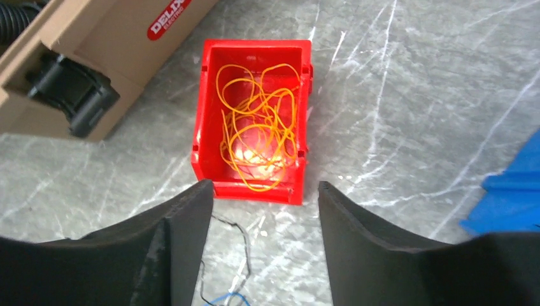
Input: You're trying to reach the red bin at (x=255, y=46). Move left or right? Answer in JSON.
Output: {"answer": "left"}
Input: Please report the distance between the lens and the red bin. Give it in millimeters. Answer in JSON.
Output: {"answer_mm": 299}
